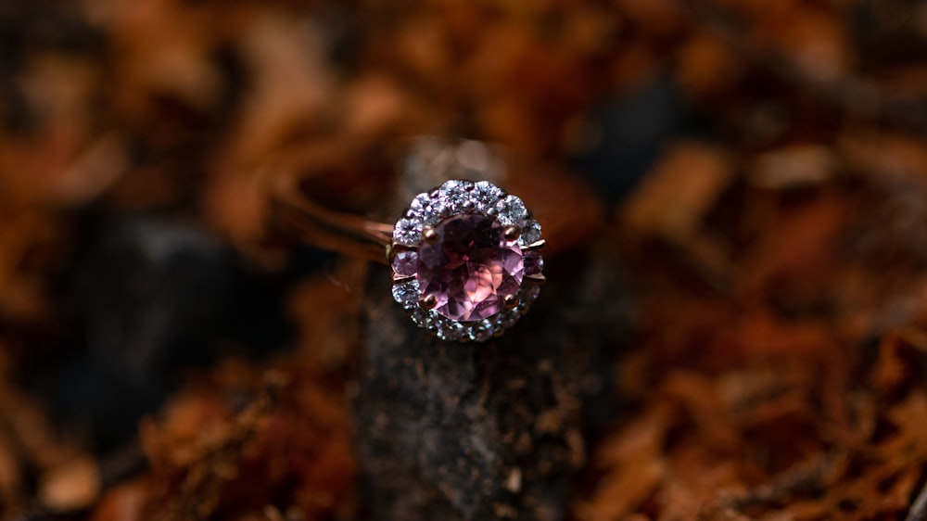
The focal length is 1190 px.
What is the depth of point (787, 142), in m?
0.110
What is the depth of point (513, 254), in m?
0.074
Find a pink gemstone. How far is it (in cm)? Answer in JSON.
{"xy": [469, 267], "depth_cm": 7.4}
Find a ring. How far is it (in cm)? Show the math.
Location: (440, 250)
Endpoints: (271, 209), (543, 275)
Apparent size = sqrt((543 - 271)^2 + (275 - 209)^2) = 280 px
Actual size: about 1.7 cm
Depth = focal length * actual size / apparent size = 1190 * 1.7 / 280 = 7.2 cm
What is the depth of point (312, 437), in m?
0.085
